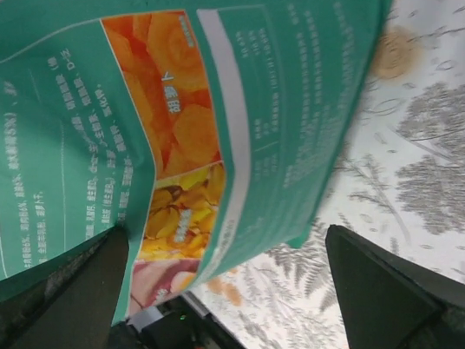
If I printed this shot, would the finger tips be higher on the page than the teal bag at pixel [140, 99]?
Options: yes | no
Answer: no
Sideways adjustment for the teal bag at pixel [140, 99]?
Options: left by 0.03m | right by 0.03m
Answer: left by 0.03m
